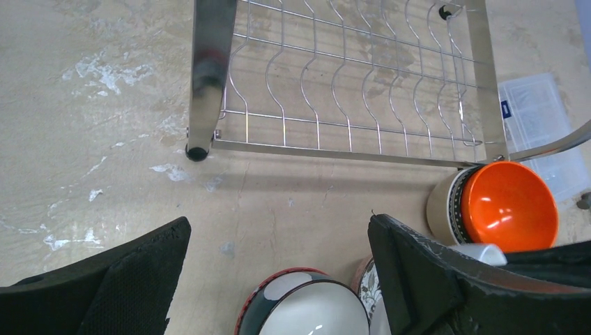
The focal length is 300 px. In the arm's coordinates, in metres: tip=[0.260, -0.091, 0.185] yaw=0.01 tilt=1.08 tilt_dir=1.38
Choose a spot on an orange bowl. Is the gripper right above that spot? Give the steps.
Orange bowl: pixel (509, 211)
Going straight down, the gripper lands at: (231, 228)
Gap right in the picture ≈ 0.317 m
Gap up in the picture ≈ 0.021 m
Picture right, in the arm's axes = (cos(yaw), sin(yaw)) = (cos(0.01), sin(0.01)) = (1.000, 0.010)
Picture up, in the arm's axes = (-sin(yaw), cos(yaw)) = (-0.010, 1.000)
Move = gap right · picture right + gap up · picture up = 0.317 · (1.000, 0.010) + 0.021 · (-0.010, 1.000) = (0.317, 0.024) m
Target = tip + move = (0.260, -0.091) + (0.317, 0.024) = (0.577, -0.067) m
Distance to move = √(0.317² + 0.024²) = 0.318 m
Lined up (within 0.02 m)? 0.318 ≥ 0.02, so no
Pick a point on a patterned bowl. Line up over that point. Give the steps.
Patterned bowl: pixel (300, 303)
Going straight down, the gripper lands at: (231, 228)
Gap right in the picture ≈ 0.040 m
Gap up in the picture ≈ -0.057 m
Picture right, in the arm's axes = (cos(yaw), sin(yaw)) = (cos(0.01), sin(0.01)) = (1.000, 0.010)
Picture up, in the arm's axes = (-sin(yaw), cos(yaw)) = (-0.010, 1.000)
Move = gap right · picture right + gap up · picture up = 0.040 · (1.000, 0.010) + (-0.057) · (-0.010, 1.000) = (0.041, -0.057) m
Target = tip + move = (0.260, -0.091) + (0.041, -0.057) = (0.301, -0.148) m
Distance to move = √(0.041² + (-0.057)²) = 0.070 m
Lined up before the move (within 0.02 m)? 0.070 ≥ 0.02, so no
